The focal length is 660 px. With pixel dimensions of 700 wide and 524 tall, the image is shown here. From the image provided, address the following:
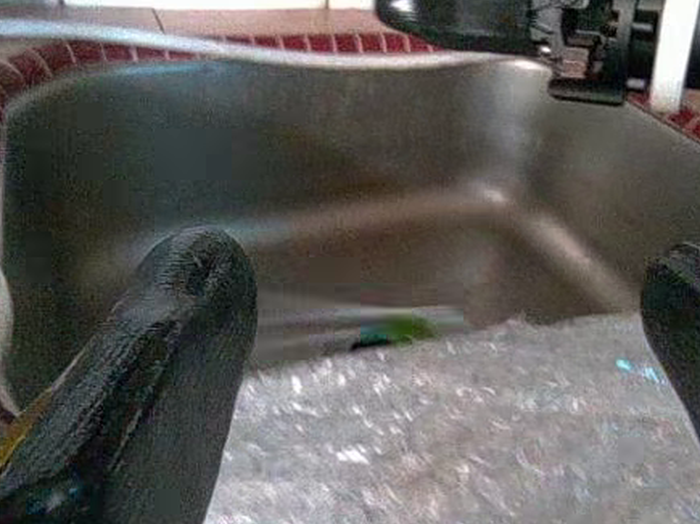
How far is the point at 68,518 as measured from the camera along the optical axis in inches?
2.29

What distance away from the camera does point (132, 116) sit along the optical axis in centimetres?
42.0

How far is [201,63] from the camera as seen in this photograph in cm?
42.2

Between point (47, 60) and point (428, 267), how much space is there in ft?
0.962

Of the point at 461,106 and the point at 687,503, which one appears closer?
the point at 687,503

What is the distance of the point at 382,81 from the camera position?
1.537 feet

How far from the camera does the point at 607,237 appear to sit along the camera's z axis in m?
0.492

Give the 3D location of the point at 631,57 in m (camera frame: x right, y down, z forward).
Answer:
(0.088, -0.064, 0.195)

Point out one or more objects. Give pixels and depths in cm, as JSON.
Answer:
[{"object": "blurred green-tipped stick", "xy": [380, 333], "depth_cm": 46.2}]

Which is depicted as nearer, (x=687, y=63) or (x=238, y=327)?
(x=238, y=327)

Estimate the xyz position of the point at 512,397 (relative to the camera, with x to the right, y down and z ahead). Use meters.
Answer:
(0.041, 0.034, 0.160)

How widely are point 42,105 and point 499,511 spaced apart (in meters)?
0.342

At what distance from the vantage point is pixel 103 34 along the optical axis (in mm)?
405

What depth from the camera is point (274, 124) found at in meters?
0.460

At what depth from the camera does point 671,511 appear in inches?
5.50

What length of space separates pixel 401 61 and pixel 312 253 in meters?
0.159

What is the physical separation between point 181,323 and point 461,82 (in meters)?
0.451
